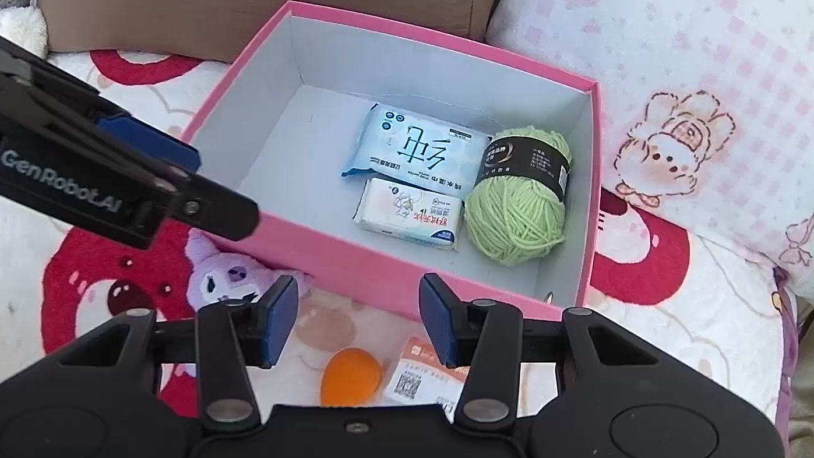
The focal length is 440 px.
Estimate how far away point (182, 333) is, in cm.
8.6
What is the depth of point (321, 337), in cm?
32.4
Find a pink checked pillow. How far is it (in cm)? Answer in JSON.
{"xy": [682, 17], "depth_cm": 24.7}
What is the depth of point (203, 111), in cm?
30.3
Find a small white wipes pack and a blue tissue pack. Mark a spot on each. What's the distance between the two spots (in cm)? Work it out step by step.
Small white wipes pack: at (408, 212), depth ≈ 35.3 cm
Blue tissue pack: at (413, 148), depth ≈ 38.5 cm
Offset in the image plane ≈ 5.6 cm
Depth offset = 38.5 - 35.3 = 3.2 cm
Distance = √(offset in the image plane² + depth offset²) = √(5.6² + 3.2²) = 6.4 cm
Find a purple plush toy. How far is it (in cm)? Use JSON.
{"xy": [227, 274], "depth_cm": 31.4}
